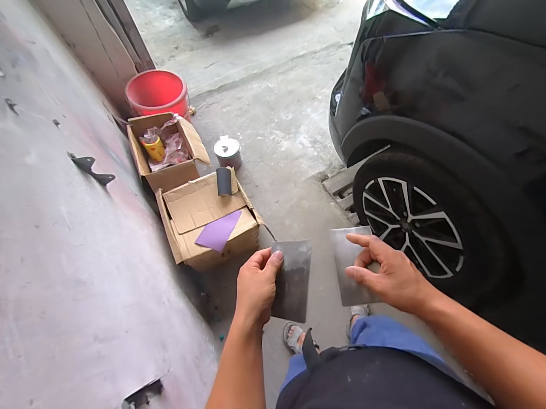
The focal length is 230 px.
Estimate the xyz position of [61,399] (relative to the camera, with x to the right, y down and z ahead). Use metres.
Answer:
(-0.302, 0.279, 0.332)

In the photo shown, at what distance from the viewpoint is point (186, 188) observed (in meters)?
1.19

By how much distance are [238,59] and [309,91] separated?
2.746 feet

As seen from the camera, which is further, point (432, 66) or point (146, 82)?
point (146, 82)

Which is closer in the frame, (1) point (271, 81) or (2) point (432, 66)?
(2) point (432, 66)

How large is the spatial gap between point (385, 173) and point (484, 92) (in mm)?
424

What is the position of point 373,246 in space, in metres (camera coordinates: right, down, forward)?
(0.153, 0.064, 0.353)

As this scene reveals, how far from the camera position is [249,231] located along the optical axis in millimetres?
1090

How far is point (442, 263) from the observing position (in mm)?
981

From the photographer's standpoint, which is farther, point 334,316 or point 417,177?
point 334,316

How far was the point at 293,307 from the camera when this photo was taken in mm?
394

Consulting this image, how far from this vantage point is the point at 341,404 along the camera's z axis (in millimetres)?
245

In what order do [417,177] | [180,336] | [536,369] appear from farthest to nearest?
1. [417,177]
2. [180,336]
3. [536,369]

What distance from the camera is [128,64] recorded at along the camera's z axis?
150.6 centimetres

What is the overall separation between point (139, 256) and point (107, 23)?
138.6 centimetres

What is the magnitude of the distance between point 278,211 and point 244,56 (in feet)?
5.62

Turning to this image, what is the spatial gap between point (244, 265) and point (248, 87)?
2015 millimetres

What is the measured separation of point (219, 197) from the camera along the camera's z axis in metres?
1.19

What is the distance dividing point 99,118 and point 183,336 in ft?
3.56

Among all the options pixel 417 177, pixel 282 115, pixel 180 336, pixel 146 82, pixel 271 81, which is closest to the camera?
pixel 180 336

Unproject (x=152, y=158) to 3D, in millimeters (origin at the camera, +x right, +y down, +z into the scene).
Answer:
(-757, -290, 1461)

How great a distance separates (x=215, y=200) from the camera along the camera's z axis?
1.19 meters

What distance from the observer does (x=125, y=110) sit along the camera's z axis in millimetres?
1637
